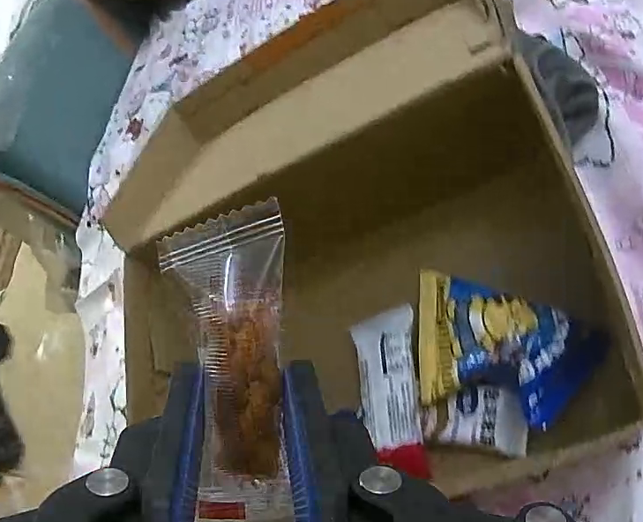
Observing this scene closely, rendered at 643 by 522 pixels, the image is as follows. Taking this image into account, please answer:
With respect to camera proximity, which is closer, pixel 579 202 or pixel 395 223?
pixel 579 202

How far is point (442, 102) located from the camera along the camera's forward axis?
26.8 centimetres

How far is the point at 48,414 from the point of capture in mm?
1381

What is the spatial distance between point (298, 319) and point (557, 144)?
0.749 ft

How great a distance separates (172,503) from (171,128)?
1.442 feet

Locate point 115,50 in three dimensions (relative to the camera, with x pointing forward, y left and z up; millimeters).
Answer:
(887, 368, 385)

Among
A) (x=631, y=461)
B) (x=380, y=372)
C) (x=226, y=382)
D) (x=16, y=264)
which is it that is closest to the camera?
(x=226, y=382)

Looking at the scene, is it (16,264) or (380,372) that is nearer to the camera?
(380,372)

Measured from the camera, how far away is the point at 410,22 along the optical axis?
405 mm

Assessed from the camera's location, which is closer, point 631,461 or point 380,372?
point 631,461

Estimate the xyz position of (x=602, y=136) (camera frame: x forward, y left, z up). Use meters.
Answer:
(0.330, -0.195, 0.082)

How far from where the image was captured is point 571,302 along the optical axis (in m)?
0.294

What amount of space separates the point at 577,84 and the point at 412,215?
14.9 centimetres

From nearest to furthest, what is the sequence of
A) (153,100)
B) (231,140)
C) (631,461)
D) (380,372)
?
(631,461)
(380,372)
(231,140)
(153,100)

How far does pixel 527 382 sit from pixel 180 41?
796mm

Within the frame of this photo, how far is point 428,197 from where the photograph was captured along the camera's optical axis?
35.3 centimetres

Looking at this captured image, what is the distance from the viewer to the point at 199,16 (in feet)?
2.752

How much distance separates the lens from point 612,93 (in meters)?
0.336

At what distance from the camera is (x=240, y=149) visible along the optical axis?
0.378 meters

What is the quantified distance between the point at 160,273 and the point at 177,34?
0.644 metres

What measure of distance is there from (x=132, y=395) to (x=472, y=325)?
20.8cm

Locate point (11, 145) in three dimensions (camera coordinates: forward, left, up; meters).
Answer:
(0.596, 0.389, 0.147)

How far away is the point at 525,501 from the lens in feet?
0.879
